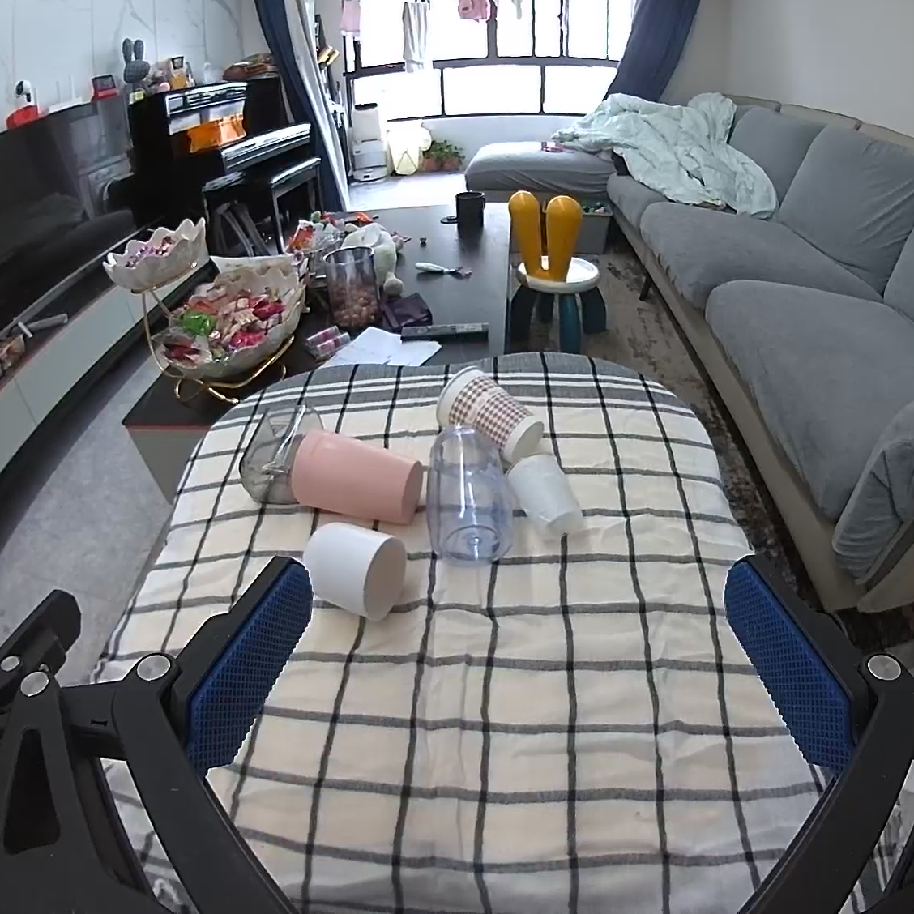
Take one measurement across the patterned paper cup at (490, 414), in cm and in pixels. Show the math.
Actual size: about 10.7 cm
Edge pixels: (445, 388), (538, 443)
Size in pixels = sqrt((538 - 445)^2 + (443 - 388)^2) = 108 px
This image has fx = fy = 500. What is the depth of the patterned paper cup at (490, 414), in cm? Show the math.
Distance = focal length * actual size / size in pixels = 500 * 10.7 / 108 = 49.5 cm
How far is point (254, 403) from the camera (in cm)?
58.5
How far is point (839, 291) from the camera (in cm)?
116.8
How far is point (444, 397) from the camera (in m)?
0.49
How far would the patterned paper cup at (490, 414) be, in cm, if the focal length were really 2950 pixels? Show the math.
Distance = focal length * actual size / size in pixels = 2950 * 10.7 / 108 = 292.3 cm
